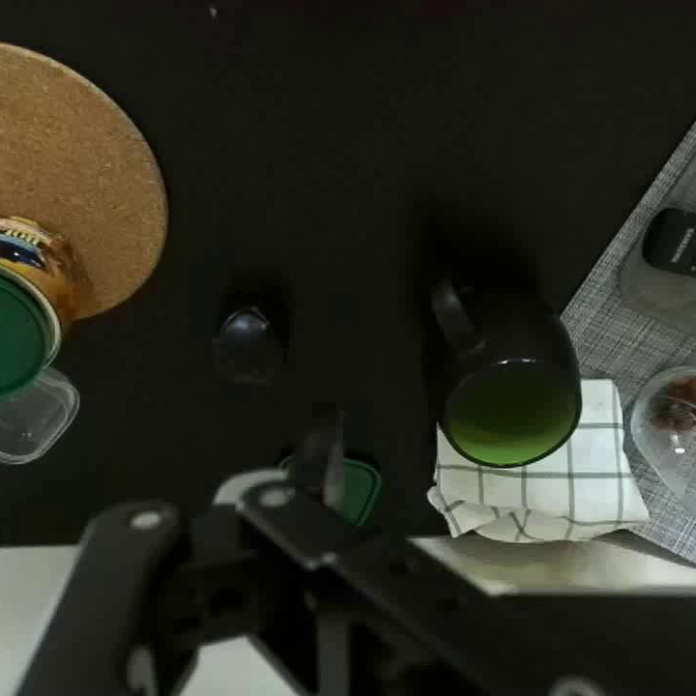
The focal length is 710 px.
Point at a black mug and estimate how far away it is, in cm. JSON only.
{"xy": [507, 394], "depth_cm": 43.0}
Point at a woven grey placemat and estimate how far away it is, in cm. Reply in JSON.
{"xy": [627, 344], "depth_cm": 55.0}
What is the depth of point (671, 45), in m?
0.422
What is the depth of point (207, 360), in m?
0.532
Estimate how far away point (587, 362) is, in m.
0.558
